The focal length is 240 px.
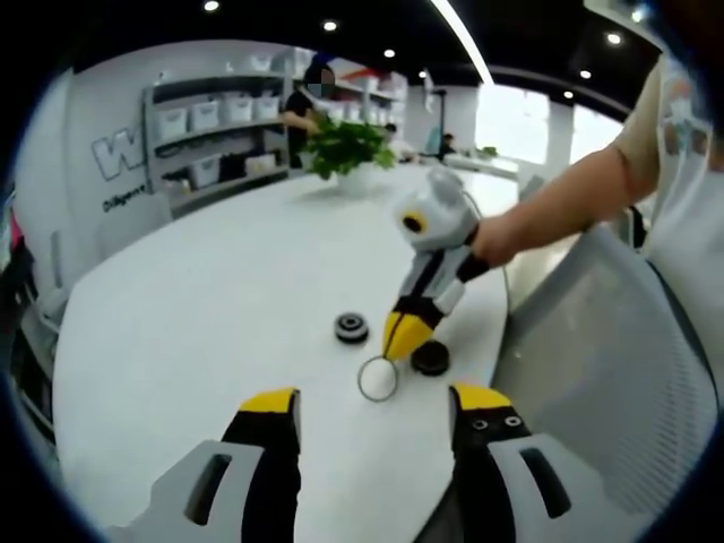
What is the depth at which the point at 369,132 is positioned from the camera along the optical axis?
0.74 meters

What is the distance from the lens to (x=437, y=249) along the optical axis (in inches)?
9.99

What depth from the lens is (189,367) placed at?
23.1 centimetres

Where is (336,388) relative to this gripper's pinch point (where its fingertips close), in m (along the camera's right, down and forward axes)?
(-0.039, 0.056, 0.115)

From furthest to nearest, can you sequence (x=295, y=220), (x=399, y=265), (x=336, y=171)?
(x=336, y=171) → (x=295, y=220) → (x=399, y=265)

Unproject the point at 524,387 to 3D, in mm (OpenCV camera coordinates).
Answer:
(182, 129, 221)

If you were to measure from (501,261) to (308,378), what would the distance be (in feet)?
0.84

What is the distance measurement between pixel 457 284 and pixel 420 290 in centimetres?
5.3

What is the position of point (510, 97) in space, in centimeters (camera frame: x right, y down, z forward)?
(292.4, -377.0, 330.9)

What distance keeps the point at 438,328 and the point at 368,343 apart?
0.311 feet

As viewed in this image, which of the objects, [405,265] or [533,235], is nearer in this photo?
[533,235]

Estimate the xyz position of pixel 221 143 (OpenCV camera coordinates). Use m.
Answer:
(-1.618, -1.469, 1.936)

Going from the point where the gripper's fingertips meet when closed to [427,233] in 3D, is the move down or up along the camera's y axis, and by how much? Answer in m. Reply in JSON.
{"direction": "up", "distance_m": 0.104}

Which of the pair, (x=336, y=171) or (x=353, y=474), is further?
(x=336, y=171)

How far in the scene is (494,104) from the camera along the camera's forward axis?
3.58m

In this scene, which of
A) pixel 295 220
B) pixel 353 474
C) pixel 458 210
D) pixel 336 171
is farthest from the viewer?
pixel 336 171

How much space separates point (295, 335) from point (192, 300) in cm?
23.1

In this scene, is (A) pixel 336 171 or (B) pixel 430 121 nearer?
(A) pixel 336 171

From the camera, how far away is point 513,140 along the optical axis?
3.76 metres

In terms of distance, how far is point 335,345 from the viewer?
281 mm

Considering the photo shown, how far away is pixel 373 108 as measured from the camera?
3190mm

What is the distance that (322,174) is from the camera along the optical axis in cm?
83.2

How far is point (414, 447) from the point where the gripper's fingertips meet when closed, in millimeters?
116

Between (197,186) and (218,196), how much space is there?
1.507 feet

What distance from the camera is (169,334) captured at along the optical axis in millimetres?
273

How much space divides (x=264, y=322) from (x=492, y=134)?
548.1cm

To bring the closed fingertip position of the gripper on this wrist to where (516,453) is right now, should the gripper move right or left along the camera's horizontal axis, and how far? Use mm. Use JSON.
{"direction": "right", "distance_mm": 40}
